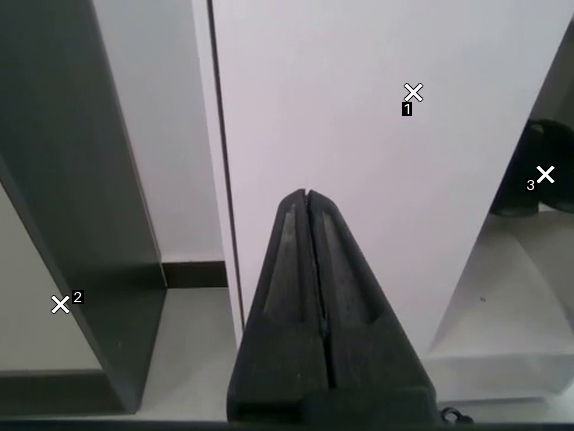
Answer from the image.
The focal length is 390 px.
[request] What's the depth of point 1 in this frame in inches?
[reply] Along the camera's viewing axis, point 1 is 11.4in out.
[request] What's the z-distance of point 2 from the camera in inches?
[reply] The estimated depth of point 2 from the camera is 16.0in.
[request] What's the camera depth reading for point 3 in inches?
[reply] In camera coordinates, point 3 has a depth of 18.2in.
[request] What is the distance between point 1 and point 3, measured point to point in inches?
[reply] The distance of point 1 from point 3 is about 10.6in.
